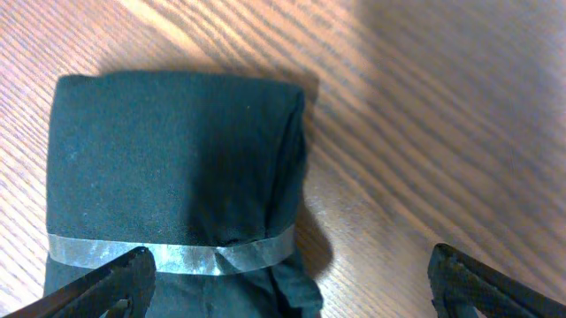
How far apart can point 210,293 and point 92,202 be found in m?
0.069

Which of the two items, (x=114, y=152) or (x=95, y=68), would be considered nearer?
(x=114, y=152)

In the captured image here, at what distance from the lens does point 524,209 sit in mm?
159

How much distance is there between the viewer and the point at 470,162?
16.1 centimetres

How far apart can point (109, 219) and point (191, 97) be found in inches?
2.60

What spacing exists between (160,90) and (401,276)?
160 mm

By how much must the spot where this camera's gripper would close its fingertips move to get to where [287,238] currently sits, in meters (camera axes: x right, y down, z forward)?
(0.002, 0.003, 0.038)

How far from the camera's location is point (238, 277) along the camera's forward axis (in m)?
0.120

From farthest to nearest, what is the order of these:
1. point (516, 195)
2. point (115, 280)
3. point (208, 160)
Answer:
point (516, 195), point (208, 160), point (115, 280)

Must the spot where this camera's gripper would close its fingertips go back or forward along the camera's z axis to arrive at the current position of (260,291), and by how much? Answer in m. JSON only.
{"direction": "forward", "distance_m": 0.027}

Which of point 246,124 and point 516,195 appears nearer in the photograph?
point 246,124

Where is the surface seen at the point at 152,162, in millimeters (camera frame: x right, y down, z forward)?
(-58, 1, 126)

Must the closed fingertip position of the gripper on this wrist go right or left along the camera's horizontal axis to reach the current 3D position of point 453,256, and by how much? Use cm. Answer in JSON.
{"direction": "right", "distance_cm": 4.9}

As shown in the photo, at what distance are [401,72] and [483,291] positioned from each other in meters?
0.128

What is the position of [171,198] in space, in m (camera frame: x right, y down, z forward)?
(-0.049, 0.017, 0.123)

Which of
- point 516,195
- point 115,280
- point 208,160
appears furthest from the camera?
point 516,195

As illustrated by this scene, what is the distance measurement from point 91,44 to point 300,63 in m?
0.130

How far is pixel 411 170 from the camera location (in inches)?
6.40

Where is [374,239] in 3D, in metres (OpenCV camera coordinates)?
(0.051, 0.046, 0.162)

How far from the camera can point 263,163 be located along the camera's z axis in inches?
5.02

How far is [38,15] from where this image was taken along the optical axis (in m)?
0.178

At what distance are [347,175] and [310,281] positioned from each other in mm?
61

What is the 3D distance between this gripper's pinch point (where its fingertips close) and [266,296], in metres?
0.037

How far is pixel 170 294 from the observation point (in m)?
0.122

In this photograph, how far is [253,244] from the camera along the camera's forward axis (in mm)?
123

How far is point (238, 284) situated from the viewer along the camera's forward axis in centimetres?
12.0

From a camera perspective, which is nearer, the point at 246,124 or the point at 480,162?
the point at 246,124
